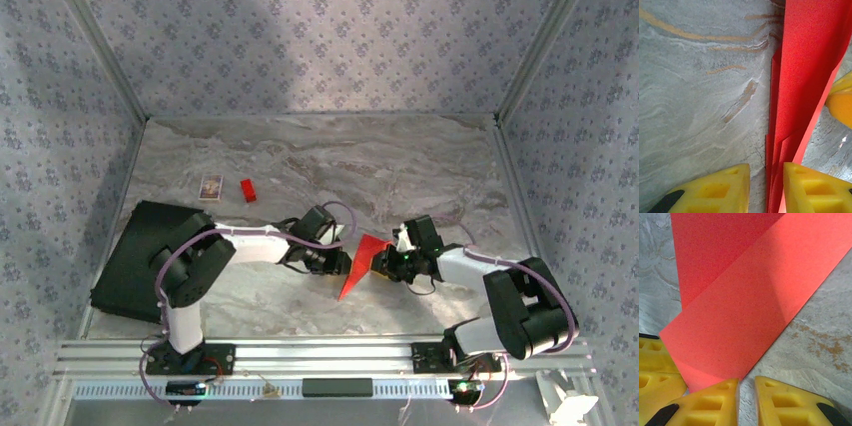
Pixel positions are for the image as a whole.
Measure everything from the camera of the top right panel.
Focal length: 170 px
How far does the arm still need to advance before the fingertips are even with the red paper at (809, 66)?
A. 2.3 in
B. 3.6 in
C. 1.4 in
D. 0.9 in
C.
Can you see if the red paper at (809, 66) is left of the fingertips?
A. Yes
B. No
B.
